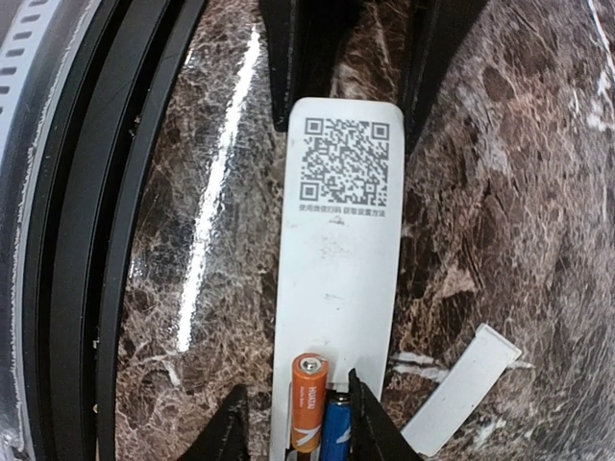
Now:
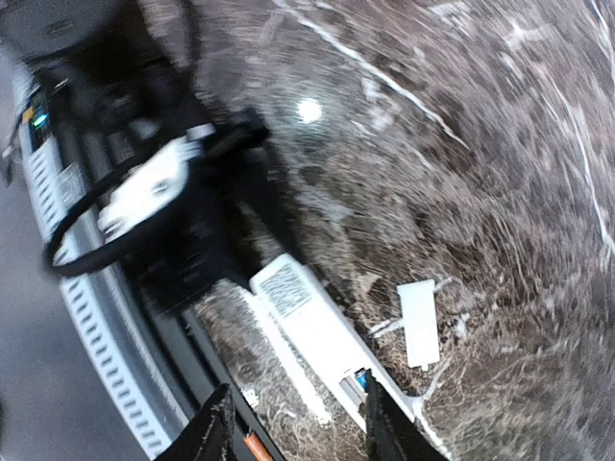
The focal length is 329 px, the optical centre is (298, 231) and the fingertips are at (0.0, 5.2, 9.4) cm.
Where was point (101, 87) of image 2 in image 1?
out of view
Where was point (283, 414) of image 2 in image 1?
[162, 367]
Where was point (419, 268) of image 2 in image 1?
[518, 323]
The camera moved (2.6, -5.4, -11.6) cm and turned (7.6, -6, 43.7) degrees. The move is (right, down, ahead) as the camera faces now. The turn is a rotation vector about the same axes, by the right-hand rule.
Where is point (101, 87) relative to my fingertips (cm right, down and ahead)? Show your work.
Match in image 1: out of view, so can't triangulate
Estimated depth ≈ 13.7 cm
Right of the camera ≈ -10.1 cm
Down from the camera ≈ -7.3 cm
Offset = (right, down, depth) - fingertips = (-10.1, -7.3, 13.7) - (0.0, 5.2, 9.4) = (-10.1, -12.5, 4.3) cm
Is that point where the fingertips would close? no
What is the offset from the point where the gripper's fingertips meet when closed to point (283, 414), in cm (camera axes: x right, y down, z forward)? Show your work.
Match in image 1: (162, 367)
Lens distortion: large, but it has little effect on this depth
Corrected for the turn = (162, 367) rotated by (-7.6, 6, -43.7) degrees = (342, 463)
Disparity in x = 342 - 283 = 59 px
Pixels from centre = 342 - 298 = 44 px
Depth = (focal length * move right - pixels from centre * move ahead) / disparity = (329 * 2.6 - 44 * (-11.6)) / 59 = (855.4 - (-510.4)) / 59 = 1365.8 / 59 = 23.1 cm
Right of the camera ≈ -1.1 cm
Down from the camera ≈ 14.4 cm
Offset = (right, down, depth) - fingertips = (-1.1, 14.4, 23.1) - (0.0, 5.2, 9.4) = (-1.1, 9.2, 13.7) cm
Is that point where the fingertips would close? no
